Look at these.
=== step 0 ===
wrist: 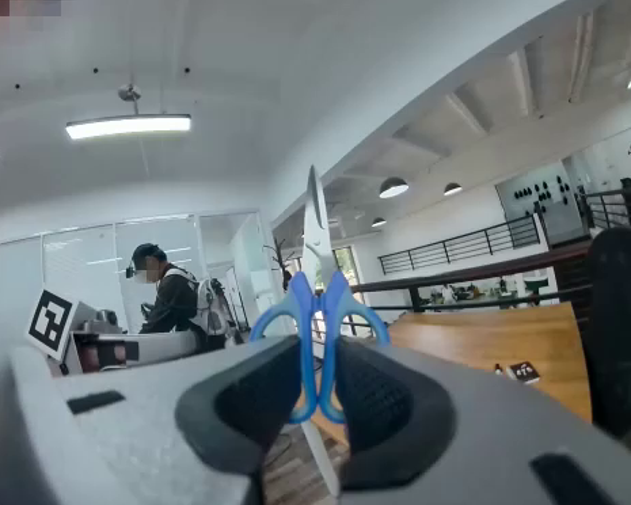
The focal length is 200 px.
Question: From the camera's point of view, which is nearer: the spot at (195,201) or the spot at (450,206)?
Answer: The spot at (195,201)

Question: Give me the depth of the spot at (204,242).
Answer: 2.90 m

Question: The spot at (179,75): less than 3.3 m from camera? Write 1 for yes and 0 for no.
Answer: 1

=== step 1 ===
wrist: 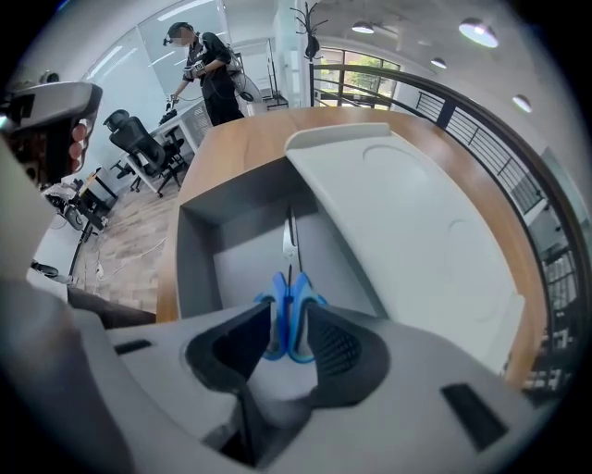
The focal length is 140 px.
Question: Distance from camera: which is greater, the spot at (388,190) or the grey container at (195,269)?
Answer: The grey container at (195,269)

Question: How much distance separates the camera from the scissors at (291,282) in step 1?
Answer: 0.14 m

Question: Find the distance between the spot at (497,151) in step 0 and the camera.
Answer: 4.38 m

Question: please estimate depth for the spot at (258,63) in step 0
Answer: 1.83 m

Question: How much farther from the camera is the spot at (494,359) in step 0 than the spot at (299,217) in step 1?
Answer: 0.41 m

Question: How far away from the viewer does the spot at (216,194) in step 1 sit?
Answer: 0.14 m

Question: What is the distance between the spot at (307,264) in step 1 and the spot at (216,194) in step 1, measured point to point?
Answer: 0.12 m

